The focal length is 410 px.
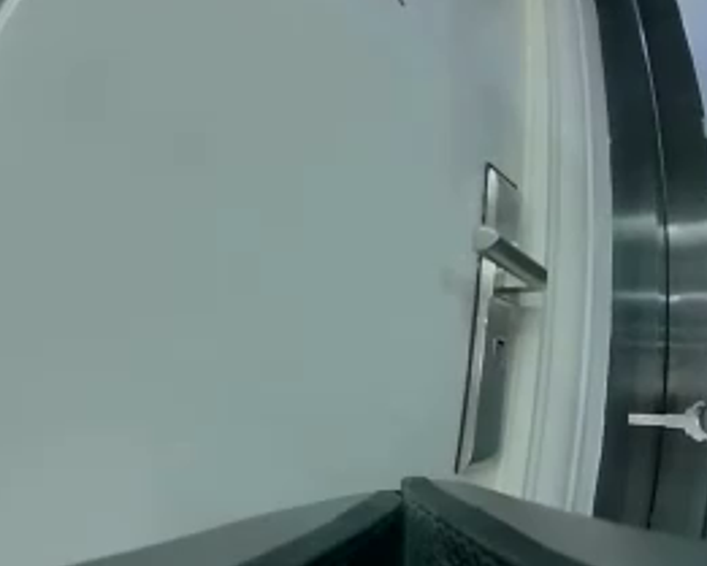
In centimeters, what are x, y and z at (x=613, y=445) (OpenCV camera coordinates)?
(45.7, 29.1, 60.8)

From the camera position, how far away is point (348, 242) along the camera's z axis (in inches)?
12.24

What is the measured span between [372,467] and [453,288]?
186 mm

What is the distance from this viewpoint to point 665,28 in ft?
2.569

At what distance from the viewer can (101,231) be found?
0.203m

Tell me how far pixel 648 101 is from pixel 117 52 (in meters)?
1.007

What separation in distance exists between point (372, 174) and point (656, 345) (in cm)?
68.6

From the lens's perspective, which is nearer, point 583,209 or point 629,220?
point 583,209

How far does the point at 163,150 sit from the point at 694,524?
94.5 centimetres

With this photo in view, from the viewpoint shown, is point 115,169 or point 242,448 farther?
point 242,448

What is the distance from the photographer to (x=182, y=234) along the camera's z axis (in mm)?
232

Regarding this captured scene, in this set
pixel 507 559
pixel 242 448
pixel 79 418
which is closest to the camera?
pixel 507 559

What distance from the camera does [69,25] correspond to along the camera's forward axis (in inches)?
7.40

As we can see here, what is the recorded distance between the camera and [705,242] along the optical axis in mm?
649

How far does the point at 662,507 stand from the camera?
0.580m

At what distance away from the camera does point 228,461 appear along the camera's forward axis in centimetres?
23.8

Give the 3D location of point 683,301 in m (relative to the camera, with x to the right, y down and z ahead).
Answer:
(0.651, 0.036, 0.657)

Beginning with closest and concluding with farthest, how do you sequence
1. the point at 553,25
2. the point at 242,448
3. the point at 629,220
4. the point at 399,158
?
the point at 242,448 → the point at 399,158 → the point at 553,25 → the point at 629,220

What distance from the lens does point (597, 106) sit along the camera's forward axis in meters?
0.693

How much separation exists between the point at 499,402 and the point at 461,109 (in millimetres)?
332

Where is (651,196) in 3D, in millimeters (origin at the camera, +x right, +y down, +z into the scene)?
(590, -178, 682)

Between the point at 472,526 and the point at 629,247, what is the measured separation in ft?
2.632

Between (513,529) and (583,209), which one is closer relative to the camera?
(513,529)
